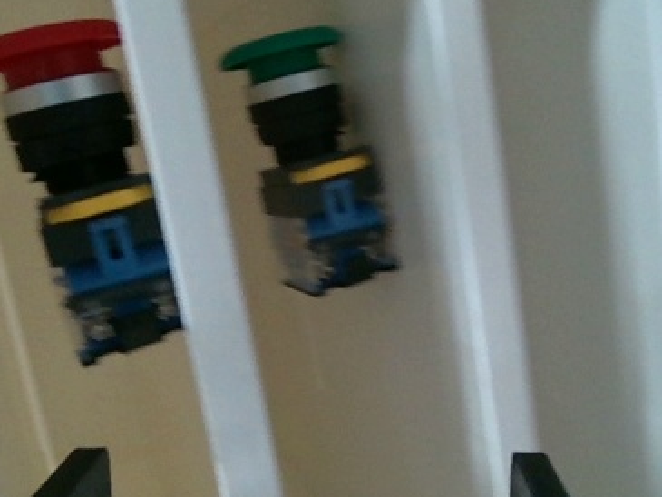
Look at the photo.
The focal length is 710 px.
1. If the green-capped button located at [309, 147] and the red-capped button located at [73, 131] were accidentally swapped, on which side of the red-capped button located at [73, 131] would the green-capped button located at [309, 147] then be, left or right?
left
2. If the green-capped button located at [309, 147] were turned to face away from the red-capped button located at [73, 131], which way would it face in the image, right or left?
right
